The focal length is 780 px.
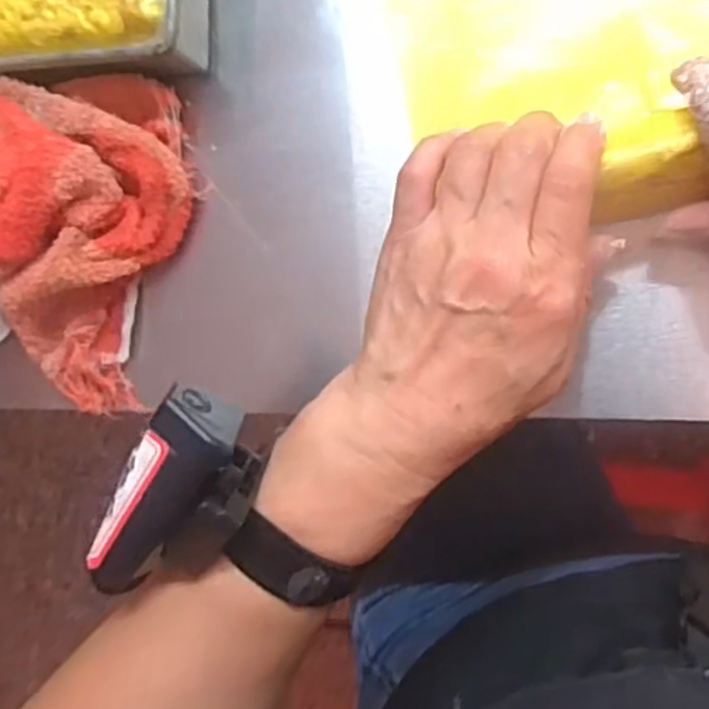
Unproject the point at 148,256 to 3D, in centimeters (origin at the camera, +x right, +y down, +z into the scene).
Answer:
(-9.2, -4.9, 37.3)

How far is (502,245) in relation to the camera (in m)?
0.279

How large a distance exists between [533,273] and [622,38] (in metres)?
0.133

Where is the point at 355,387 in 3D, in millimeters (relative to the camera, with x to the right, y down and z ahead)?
(3, 9, 304)

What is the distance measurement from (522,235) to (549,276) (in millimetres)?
18

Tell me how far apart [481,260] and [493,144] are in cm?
4.7

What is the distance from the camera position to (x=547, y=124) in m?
0.294

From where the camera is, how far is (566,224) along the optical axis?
0.902 ft

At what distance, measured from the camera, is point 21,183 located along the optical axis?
1.151ft

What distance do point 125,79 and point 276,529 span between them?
0.703 feet

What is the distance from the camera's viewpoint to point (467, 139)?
291 mm

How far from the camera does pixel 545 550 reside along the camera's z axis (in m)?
0.506

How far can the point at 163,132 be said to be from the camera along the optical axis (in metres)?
0.373

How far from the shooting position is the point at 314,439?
0.304 meters

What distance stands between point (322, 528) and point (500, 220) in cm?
12.9

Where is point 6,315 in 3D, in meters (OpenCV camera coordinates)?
(-0.156, -0.023, 0.386)

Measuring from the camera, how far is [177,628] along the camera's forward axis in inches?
12.36
